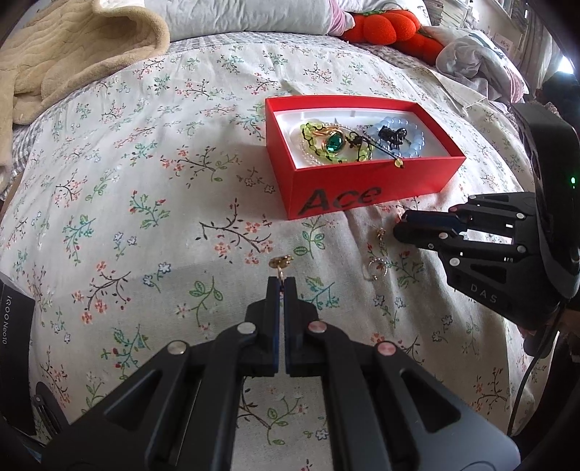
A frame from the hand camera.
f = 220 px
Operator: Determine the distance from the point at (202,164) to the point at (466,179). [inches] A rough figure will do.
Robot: Estimated: 13 inches.
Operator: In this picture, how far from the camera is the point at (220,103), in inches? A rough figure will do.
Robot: The point at (220,103) sits about 11 inches away.
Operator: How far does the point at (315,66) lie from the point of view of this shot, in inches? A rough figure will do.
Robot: Approximately 13 inches.
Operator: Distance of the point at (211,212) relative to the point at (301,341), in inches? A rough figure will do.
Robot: About 5 inches.
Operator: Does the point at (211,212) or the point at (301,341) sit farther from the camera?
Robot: Probably the point at (211,212).
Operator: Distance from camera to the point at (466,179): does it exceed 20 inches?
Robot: nope
